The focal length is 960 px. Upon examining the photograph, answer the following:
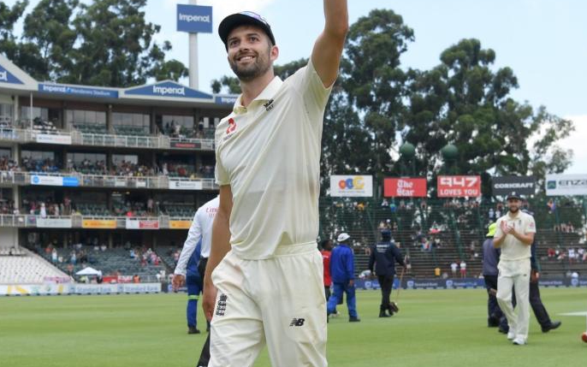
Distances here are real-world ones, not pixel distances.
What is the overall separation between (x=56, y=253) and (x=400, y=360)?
170 ft

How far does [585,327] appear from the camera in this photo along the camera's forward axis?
18223mm

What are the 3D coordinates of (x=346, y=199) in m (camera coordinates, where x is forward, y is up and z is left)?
(66.55, -1.12, -3.64)

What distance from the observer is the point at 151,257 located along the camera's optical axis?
62.3m

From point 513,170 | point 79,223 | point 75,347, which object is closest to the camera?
point 75,347

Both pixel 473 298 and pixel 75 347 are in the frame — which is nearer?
pixel 75 347

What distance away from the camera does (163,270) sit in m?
59.1

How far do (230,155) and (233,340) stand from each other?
923mm

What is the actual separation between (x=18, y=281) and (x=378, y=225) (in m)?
22.8

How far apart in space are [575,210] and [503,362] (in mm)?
53436

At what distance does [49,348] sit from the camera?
48.5 ft

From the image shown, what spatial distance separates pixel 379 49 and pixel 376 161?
8881 millimetres

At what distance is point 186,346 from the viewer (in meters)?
14.7

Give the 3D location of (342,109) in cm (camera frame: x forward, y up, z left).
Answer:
(7712, 594, -394)

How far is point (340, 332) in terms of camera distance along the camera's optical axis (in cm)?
1804

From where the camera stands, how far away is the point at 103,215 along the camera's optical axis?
6374 centimetres

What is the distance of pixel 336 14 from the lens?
428 cm

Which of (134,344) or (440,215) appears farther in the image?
(440,215)

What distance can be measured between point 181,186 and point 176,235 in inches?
169

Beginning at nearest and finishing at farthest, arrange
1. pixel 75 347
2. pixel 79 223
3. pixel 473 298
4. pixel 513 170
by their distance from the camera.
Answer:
1. pixel 75 347
2. pixel 473 298
3. pixel 79 223
4. pixel 513 170

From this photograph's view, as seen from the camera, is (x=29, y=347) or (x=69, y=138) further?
(x=69, y=138)

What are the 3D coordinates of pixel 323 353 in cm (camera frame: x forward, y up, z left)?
(465, -82, -15)

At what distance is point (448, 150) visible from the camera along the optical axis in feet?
221
